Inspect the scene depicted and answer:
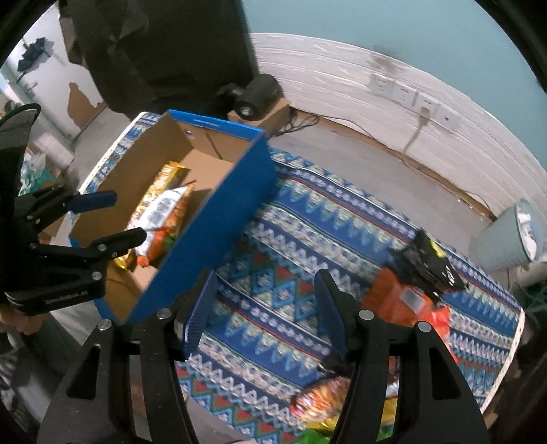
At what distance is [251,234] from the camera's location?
0.983 feet

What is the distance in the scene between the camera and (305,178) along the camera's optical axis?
0.316m

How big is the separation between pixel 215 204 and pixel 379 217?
228 millimetres

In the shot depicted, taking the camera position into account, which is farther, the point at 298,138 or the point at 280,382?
the point at 298,138

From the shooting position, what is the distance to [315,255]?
28.2 cm

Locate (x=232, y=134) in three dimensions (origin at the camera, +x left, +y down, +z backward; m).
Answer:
(0.046, -0.123, -0.279)

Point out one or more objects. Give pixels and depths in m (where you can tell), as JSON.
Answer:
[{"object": "blue patterned cloth", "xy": [307, 222], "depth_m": 0.298}, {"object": "pale bin", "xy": [509, 235]}, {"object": "black pack", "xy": [427, 263], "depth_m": 0.187}, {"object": "red-orange pack", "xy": [321, 396], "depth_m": 0.161}, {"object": "orange bag", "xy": [406, 301], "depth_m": 0.192}]

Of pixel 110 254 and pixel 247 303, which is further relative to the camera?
pixel 247 303

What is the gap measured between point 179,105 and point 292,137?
0.492m

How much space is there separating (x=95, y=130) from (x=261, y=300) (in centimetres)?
225.7

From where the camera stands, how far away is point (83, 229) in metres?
0.275

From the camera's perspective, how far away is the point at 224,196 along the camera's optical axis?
0.234 m

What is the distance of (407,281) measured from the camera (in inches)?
8.57

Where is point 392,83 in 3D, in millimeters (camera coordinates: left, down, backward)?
(-424, -460, -495)

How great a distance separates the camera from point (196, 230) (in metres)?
0.216

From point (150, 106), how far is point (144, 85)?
9.3cm

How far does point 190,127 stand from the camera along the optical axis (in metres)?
0.341

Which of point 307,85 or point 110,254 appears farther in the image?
point 307,85
